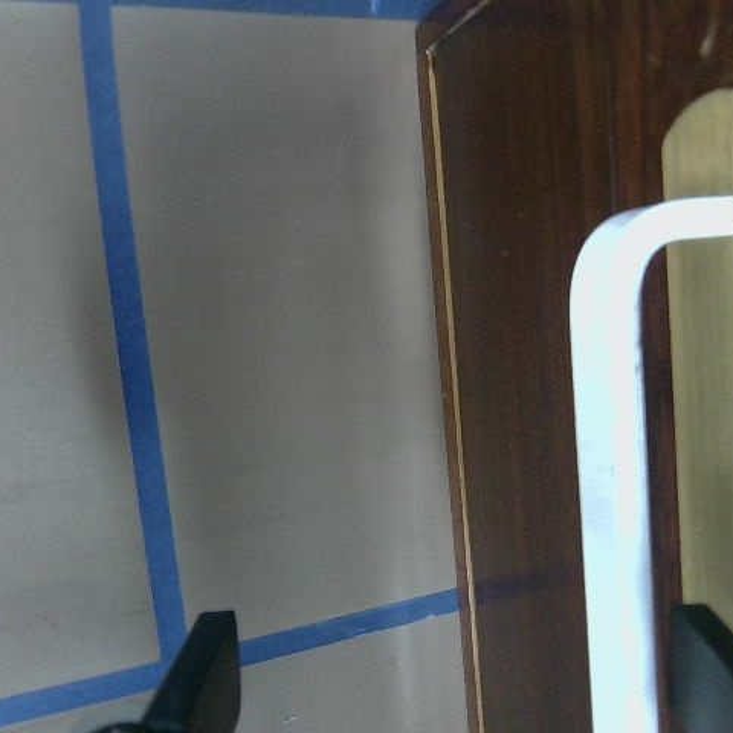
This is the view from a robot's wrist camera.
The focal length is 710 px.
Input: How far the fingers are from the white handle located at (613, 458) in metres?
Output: roughly 0.06 m
